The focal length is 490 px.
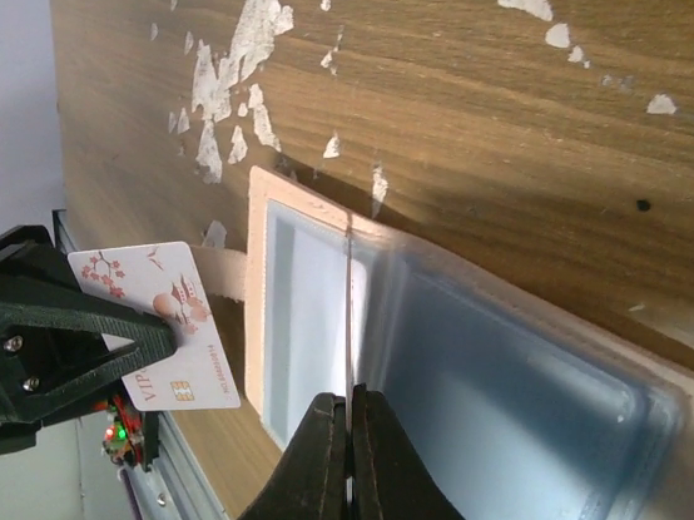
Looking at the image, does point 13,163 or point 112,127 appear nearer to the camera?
point 112,127

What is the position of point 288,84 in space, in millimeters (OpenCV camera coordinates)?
(-20, -59, 165)

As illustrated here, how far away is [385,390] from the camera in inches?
5.19

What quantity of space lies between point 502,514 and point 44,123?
0.66m

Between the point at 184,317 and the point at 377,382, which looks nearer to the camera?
the point at 377,382

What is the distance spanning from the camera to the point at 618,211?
0.09 meters

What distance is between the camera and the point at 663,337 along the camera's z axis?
0.08 metres

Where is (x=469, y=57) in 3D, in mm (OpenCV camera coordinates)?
(27, -45, 107)

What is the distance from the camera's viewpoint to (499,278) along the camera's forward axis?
4.26 inches

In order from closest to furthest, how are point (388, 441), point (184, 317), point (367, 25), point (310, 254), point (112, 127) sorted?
point (388, 441) < point (367, 25) < point (310, 254) < point (184, 317) < point (112, 127)

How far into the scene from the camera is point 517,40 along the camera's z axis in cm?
9.7

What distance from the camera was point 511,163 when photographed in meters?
0.10

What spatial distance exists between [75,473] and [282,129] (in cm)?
92.5

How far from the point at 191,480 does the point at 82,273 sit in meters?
0.18

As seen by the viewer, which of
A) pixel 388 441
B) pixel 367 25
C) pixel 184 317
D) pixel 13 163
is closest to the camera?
pixel 388 441

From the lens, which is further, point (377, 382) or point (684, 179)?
point (377, 382)

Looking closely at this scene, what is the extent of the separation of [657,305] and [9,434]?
424mm

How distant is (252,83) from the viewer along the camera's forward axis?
184mm

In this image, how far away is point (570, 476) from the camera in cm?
9.2

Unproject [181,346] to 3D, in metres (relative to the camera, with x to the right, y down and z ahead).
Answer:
(-0.072, 0.037, 0.212)

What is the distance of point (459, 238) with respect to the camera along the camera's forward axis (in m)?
0.12

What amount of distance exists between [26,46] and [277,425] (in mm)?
570
